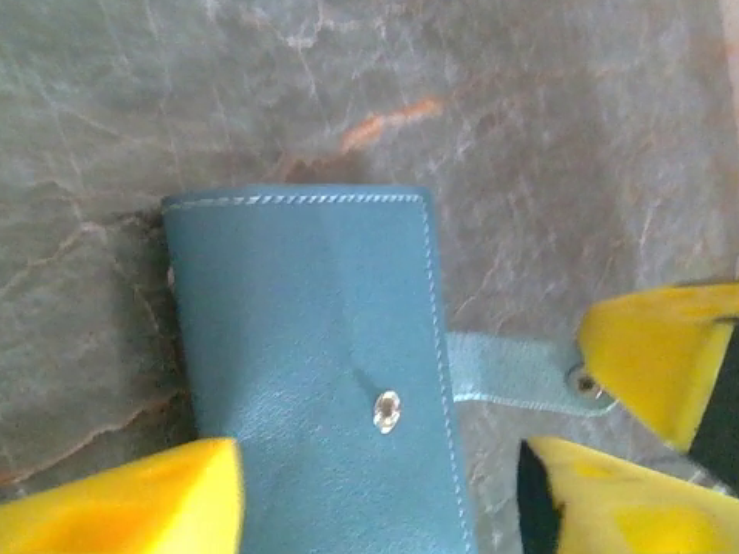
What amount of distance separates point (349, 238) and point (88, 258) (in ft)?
0.17

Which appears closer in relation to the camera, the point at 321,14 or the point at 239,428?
the point at 239,428

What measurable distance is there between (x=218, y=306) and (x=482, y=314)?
0.12 meters

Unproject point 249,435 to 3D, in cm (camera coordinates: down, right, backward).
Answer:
(3.0, -2.3, -11.6)

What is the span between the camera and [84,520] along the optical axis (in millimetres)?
73

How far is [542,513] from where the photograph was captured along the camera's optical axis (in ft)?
0.28

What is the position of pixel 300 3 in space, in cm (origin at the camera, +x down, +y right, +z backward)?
(-7.3, -1.9, -15.9)

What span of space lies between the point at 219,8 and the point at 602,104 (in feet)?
0.80

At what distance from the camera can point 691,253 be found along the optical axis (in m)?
0.42

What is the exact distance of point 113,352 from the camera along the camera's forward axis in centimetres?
11.6

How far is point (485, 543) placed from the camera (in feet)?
0.67

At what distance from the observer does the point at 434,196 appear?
0.20 metres

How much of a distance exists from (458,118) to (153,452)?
0.490 feet

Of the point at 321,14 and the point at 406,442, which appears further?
the point at 321,14

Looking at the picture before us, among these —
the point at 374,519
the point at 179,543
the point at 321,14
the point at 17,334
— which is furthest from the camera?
the point at 321,14

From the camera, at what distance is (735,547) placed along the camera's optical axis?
0.06 metres

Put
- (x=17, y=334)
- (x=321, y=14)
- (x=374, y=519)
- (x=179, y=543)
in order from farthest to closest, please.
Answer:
1. (x=321, y=14)
2. (x=374, y=519)
3. (x=17, y=334)
4. (x=179, y=543)

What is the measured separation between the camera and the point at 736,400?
0.475 feet

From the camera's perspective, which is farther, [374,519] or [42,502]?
[374,519]

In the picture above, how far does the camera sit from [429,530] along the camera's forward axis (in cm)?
14.7

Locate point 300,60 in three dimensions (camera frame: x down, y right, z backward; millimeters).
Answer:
(-57, -18, -158)

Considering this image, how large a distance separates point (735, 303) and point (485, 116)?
109mm

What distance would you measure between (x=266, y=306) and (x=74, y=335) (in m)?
0.04
